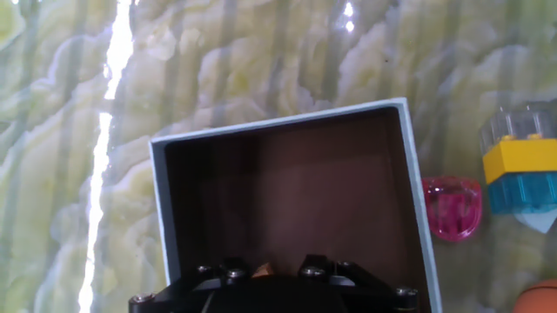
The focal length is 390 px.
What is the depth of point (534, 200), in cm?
23.0
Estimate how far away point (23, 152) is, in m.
0.313
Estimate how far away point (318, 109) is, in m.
0.285
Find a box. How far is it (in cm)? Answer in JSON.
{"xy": [285, 188], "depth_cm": 28.5}
